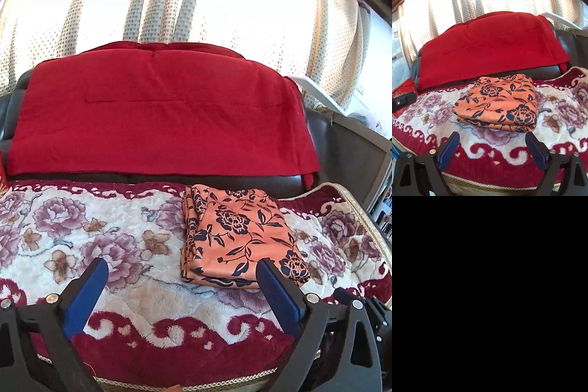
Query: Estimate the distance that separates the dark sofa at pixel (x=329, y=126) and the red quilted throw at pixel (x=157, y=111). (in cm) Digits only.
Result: 73
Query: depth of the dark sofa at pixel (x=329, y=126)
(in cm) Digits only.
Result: 64
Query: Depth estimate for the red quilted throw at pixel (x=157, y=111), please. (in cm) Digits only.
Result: 50
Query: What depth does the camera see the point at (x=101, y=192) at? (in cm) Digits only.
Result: 43
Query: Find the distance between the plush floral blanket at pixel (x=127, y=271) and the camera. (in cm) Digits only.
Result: 27
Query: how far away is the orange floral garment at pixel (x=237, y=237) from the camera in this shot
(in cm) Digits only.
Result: 30
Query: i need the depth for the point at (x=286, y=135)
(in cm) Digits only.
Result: 56
